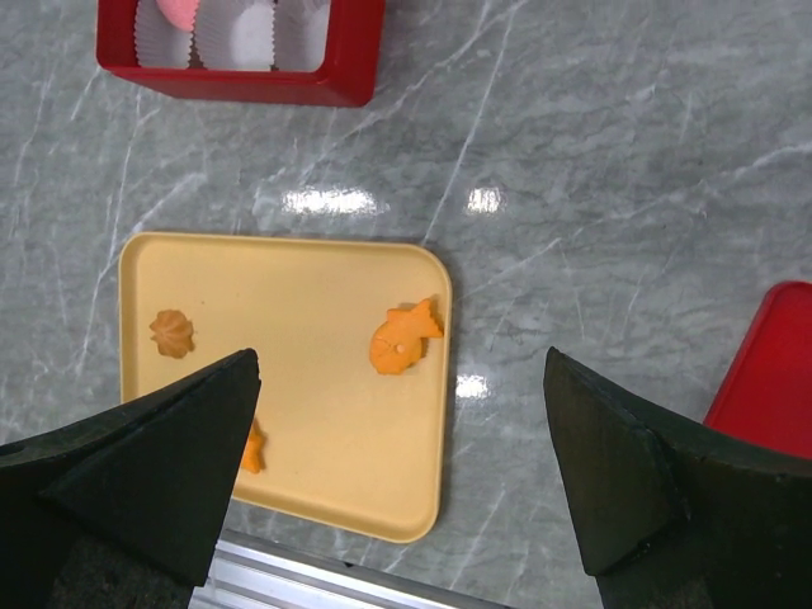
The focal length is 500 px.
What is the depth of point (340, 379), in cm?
38.5
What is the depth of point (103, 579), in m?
0.078
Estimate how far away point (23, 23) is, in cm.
47.5
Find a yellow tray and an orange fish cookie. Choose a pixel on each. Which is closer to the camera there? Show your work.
Yellow tray: pixel (353, 447), depth: about 38.6 cm
Orange fish cookie: pixel (396, 348), depth: about 35.1 cm
Depths: 35.1 < 38.6
Closer to the camera: orange fish cookie
